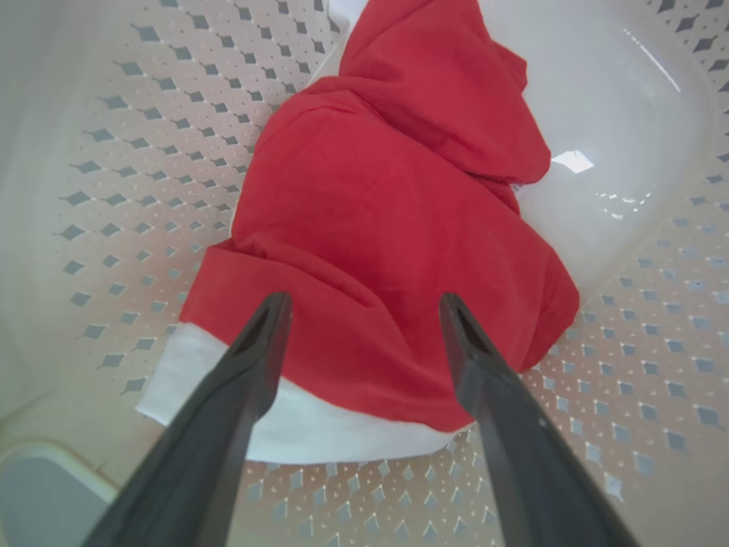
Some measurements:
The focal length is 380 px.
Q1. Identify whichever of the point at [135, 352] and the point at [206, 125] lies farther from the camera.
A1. The point at [206, 125].

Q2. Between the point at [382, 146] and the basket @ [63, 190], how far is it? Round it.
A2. 13 cm.

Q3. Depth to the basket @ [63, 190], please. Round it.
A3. 14 cm.

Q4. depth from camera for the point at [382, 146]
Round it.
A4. 17 cm.

